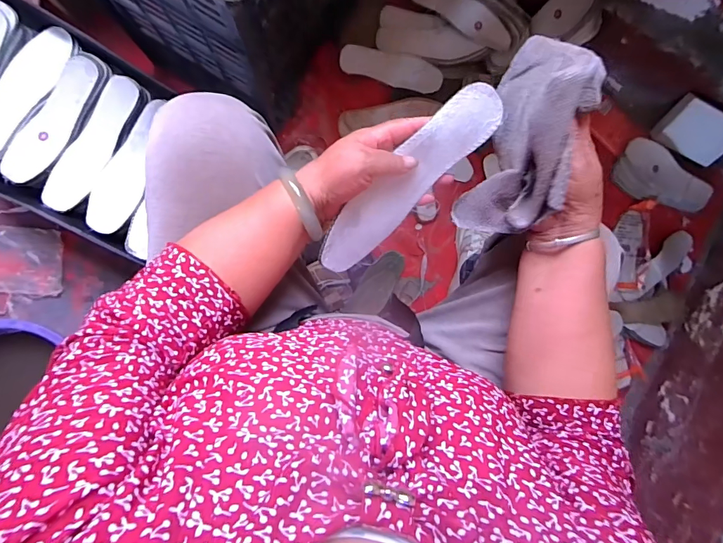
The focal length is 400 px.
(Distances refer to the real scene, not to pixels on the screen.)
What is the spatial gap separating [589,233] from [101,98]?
728mm

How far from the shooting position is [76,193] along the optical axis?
0.633 metres

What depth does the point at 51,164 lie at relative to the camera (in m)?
0.643

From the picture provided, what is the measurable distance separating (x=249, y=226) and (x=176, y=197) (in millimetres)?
74

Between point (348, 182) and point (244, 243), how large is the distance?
0.342 ft

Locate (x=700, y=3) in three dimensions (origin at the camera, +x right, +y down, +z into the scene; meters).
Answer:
(0.571, -0.451, 0.674)

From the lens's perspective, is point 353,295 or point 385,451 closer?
point 385,451

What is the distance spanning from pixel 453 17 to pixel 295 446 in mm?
870

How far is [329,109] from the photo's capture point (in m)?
0.830

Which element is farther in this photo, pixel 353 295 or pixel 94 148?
pixel 353 295

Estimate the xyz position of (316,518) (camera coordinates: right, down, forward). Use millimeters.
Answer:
(-23, 124, 201)

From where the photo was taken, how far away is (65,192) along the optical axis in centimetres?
63.8

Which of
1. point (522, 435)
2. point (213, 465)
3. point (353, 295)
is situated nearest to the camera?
point (213, 465)

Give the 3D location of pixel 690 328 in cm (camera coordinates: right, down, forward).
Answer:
(74.6, 12.8, 90.7)

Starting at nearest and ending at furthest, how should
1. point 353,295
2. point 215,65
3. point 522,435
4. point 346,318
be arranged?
point 522,435 → point 346,318 → point 215,65 → point 353,295

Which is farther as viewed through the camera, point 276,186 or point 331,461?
point 276,186

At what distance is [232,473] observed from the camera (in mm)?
221

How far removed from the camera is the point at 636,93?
0.925 meters

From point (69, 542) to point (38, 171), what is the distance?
25.95 inches

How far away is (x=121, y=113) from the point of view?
25.20 inches

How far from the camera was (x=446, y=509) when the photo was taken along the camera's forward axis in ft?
0.715

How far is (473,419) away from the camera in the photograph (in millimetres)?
288

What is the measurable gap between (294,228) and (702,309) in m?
0.995
